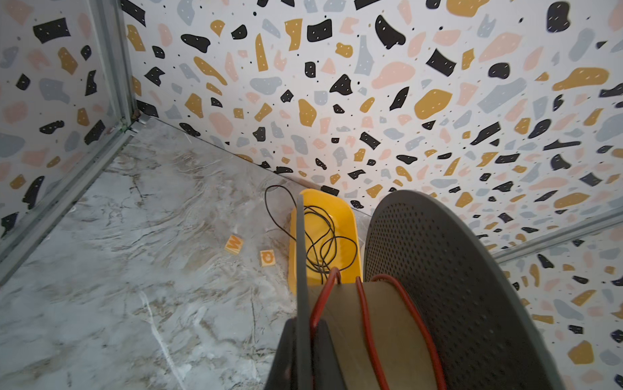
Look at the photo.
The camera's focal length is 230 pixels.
Query: Along the viewing direction, how far away is pixel 156,152? (in meters) Round it.
Result: Roughly 0.49 metres.
Query: Along the viewing direction, how far away is pixel 440,344? (in meters) Round it.
Result: Roughly 0.09 metres.
Query: Along the viewing direction, how far away is pixel 305,24? (in meters) Round it.
Result: Roughly 0.38 metres.
Query: Along the viewing direction, how far away is pixel 194,92? (in meters) Round it.
Result: Roughly 0.49 metres.
Query: Along the viewing direction, how far away is pixel 283,222? (in meters) Round it.
Result: Roughly 0.55 metres.
Query: Along the viewing direction, how far away is pixel 577,247? (in meters) Round it.
Result: Roughly 0.66 metres.
Query: What distance separates pixel 558,343 from the camera? (in meters) Round it.
Result: Roughly 0.63 metres.
